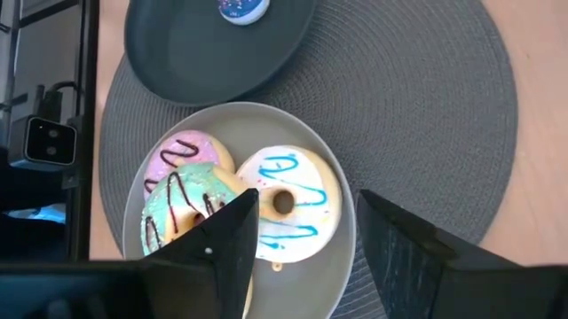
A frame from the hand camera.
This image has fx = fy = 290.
Going from the top of the image toward the bottom, which do you get to later: the pink donut at [189, 152] or the green donut at [189, 206]?
Options: the pink donut | the green donut
the green donut
From the camera's view, is it false that the green donut at [189, 206] is to the right of the gripper?
Options: yes | no
yes
Splitting the image with a vertical line between the white donut at [286, 206] and the pink donut at [189, 152], is the pink donut at [189, 152] in the right or left part?
Options: left | right
left
A curtain is raised over the photo from its bottom edge. Which of the green donut at [189, 206] or the pink donut at [189, 152] gets covered first?
Options: the pink donut | the green donut
the green donut
